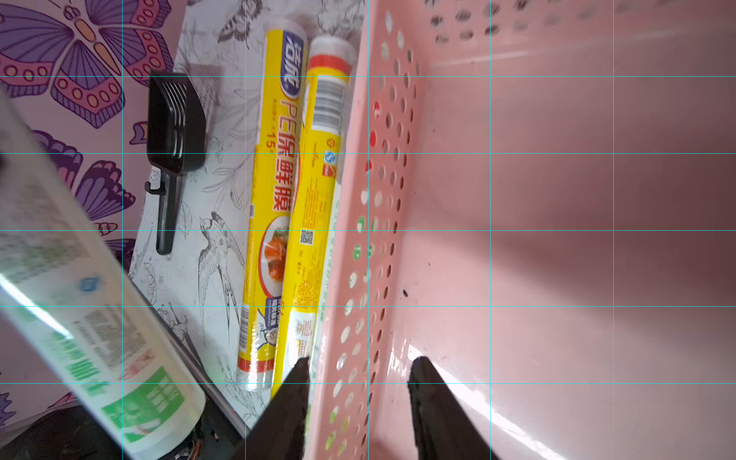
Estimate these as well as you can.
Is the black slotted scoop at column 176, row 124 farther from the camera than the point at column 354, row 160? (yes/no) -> yes
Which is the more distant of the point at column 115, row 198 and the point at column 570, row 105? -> the point at column 115, row 198
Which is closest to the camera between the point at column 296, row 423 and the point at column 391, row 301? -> the point at column 296, row 423
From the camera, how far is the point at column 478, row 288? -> around 6.8 inches
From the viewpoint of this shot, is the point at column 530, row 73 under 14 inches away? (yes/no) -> yes
